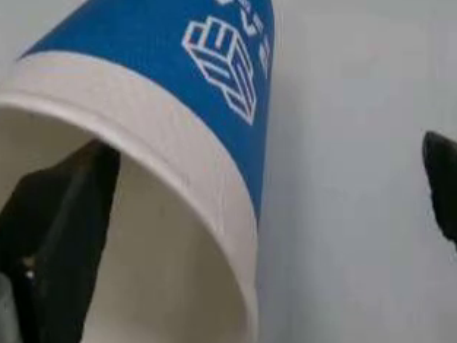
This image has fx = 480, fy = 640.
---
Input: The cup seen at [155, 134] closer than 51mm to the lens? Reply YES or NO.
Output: NO
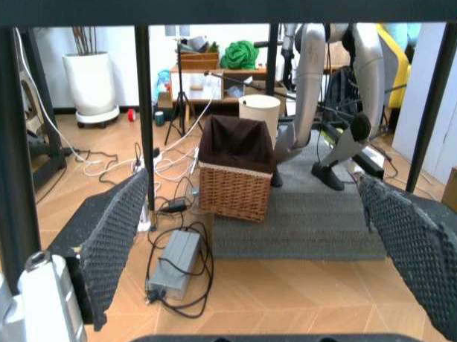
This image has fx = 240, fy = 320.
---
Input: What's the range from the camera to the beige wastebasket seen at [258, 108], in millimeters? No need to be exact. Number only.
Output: 1303
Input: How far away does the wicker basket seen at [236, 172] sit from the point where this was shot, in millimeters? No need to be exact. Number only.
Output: 964
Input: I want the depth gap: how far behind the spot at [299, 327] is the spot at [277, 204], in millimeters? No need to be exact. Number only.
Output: 331
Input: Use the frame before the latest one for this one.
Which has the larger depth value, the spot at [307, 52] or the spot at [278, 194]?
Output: spot at [307, 52]
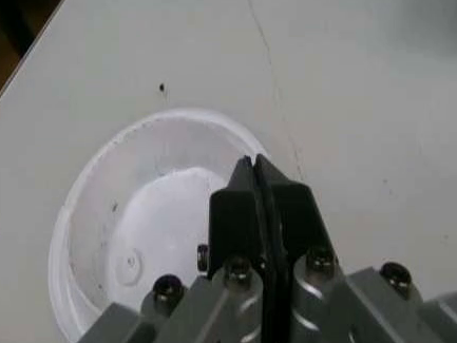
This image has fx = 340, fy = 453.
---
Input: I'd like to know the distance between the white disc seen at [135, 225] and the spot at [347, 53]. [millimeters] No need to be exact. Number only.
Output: 129
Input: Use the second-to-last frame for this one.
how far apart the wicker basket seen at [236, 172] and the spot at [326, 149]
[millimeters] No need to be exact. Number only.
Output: 910
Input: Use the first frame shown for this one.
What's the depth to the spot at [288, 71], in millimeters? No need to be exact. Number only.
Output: 219
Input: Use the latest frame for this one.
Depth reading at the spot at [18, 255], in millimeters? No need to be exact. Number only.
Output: 159
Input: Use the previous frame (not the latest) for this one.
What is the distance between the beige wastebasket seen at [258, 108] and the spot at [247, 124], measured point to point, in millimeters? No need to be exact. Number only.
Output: 91
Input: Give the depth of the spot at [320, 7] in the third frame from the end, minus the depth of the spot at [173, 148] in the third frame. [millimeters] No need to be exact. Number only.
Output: 71
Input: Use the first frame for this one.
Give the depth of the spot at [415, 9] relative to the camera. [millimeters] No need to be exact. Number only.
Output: 239
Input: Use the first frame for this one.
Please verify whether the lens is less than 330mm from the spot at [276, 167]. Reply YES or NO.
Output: YES
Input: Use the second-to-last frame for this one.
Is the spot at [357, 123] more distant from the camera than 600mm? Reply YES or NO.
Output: YES
